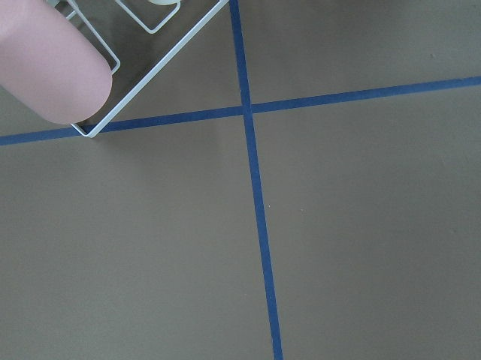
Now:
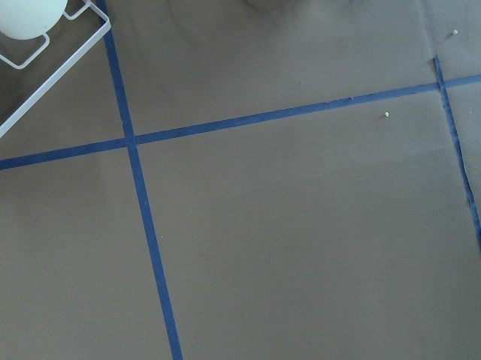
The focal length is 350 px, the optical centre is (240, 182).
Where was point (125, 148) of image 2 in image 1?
[242, 116]
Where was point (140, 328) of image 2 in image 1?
[242, 289]
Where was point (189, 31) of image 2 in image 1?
out of view
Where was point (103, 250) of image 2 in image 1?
[214, 212]
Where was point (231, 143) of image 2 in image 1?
[347, 118]
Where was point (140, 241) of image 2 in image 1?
[248, 208]
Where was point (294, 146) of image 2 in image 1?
[416, 126]
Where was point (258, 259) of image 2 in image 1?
[362, 240]
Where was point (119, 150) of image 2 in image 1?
[236, 117]
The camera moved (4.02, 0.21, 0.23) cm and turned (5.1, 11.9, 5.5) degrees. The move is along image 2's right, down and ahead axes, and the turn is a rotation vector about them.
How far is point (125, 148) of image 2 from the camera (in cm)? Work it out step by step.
In image 1: (242, 116)
Lens distortion: small
With the camera's turn undone = (242, 116) rotated by (-5.1, -11.9, -5.5) degrees = (164, 150)
Disparity in x = 164 − 125 = 39 px
Pixels from centre = 164 − 240 = -76 px
Depth = (focal length × move right − pixels from centre × move ahead) ÷ disparity = (350 × 4.02 − (-76) × 0.23) ÷ 39 = (1407 − (-17.48)) ÷ 39 = 1424.48 ÷ 39 = 36.5 cm
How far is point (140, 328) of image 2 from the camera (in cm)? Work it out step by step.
In image 1: (242, 289)
Lens distortion: small
With the camera's turn undone = (242, 289) rotated by (-5.1, -11.9, -5.5) degrees = (180, 329)
Disparity in x = 180 − 140 = 40 px
Pixels from centre = 180 − 240 = -60 px
Depth = (focal length × move right − pixels from centre × move ahead) ÷ disparity = (350 × 4.02 − (-60) × 0.23) ÷ 40 = (1407 − (-13.8)) ÷ 40 = 1420.8 ÷ 40 = 35.5 cm
